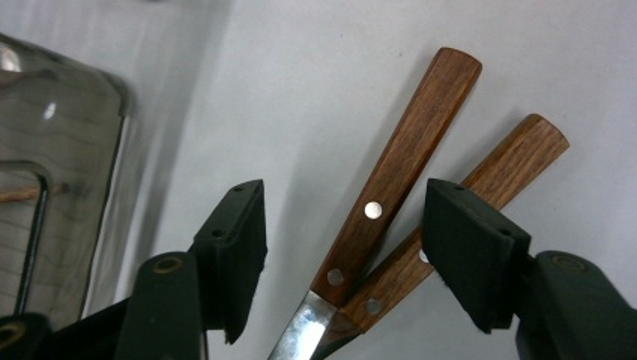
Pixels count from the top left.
### i need the depth for the fork at (x=493, y=176)
0.110 m

### How far do you reckon the point at (x=260, y=320) is from the fork at (x=493, y=176)?
0.104 m

### Say the depth of the point at (x=260, y=320).
0.133 m

### Give me the range from the camera to the point at (x=272, y=230).
0.130 m

### What's the depth to the knife at (x=394, y=176)?
0.112 m

### Tell me the distance from the viewpoint to the point at (x=374, y=129).
0.123 m

### From the point at (x=607, y=80), how far is the knife at (x=394, y=176)?
0.083 m

### What is the distance between the camera and the point at (x=496, y=144)?
0.119 m

